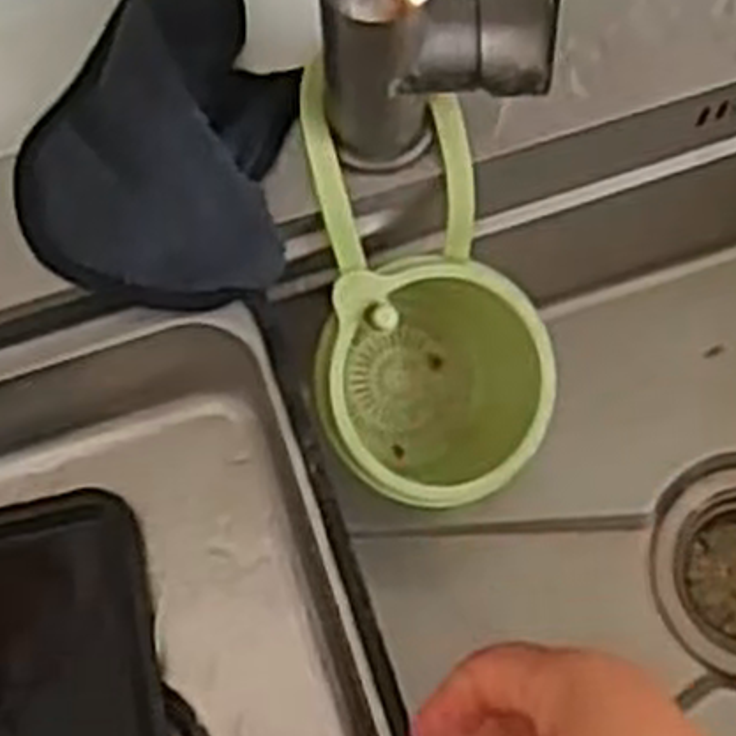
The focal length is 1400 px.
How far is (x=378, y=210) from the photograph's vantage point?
575 millimetres

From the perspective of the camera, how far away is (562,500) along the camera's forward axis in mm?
724

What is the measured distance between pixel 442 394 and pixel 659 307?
164 mm

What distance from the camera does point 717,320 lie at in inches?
29.15

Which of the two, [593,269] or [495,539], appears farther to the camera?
[593,269]

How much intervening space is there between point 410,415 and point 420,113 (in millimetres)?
148

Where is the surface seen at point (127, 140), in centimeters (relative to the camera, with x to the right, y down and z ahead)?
(-9.2, -8.8, 53.7)

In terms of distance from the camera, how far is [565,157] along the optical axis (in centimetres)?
58.6

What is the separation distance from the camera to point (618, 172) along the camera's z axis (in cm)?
60.0

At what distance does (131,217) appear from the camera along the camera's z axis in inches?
21.19

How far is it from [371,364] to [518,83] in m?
0.181

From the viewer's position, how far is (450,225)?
57.5cm

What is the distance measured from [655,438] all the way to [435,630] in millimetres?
152

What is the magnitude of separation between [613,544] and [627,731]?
0.993 ft

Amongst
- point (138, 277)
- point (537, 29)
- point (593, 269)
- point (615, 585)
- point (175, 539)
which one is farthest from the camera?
point (593, 269)

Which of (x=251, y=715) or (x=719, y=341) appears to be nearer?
(x=251, y=715)

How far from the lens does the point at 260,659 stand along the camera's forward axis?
0.594 metres

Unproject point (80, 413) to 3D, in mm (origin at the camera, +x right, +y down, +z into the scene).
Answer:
(-128, 20, 630)

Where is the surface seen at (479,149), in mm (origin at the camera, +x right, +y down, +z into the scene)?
(46, -90, 572)

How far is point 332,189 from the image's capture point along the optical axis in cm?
55.7

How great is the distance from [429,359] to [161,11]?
0.647ft

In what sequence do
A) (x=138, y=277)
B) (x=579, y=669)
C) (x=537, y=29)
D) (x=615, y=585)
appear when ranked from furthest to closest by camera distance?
(x=615, y=585) > (x=138, y=277) > (x=537, y=29) > (x=579, y=669)
